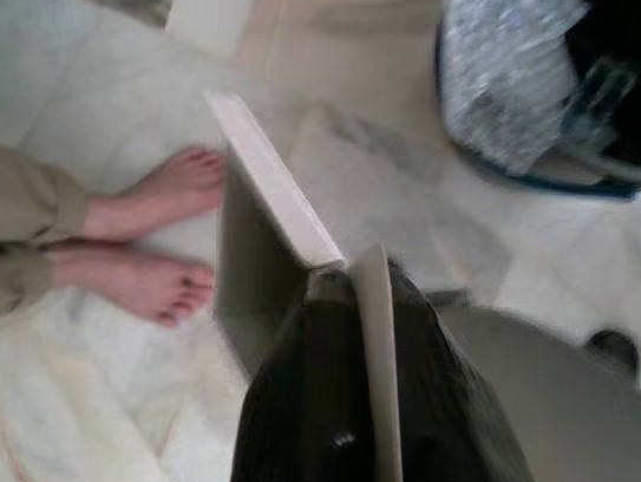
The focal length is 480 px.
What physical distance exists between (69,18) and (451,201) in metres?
0.633

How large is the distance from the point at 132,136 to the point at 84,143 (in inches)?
3.16

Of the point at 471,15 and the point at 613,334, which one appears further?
the point at 613,334

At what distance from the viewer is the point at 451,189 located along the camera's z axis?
2.119ft

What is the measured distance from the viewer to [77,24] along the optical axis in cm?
72.2

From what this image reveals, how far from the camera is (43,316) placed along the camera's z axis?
701 mm

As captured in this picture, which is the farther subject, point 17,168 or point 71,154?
point 71,154

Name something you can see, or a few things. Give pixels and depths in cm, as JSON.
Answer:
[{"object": "flat pale card", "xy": [289, 209], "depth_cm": 11.1}, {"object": "white card", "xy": [276, 184], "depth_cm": 11.6}]

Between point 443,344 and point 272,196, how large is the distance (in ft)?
0.196

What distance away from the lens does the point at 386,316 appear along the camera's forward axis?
69mm

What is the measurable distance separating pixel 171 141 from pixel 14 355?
0.399 meters

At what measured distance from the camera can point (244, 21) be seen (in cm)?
68.2

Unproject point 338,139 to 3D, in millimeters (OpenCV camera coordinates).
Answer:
(24, -140, 666)

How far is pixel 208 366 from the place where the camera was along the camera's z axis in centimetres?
67.2

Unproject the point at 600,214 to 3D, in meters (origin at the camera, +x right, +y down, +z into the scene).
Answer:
(0.365, -0.035, 0.627)

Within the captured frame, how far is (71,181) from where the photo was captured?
22.49 inches

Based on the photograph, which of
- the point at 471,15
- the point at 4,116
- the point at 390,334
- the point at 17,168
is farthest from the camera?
the point at 4,116

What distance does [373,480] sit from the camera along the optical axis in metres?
0.061
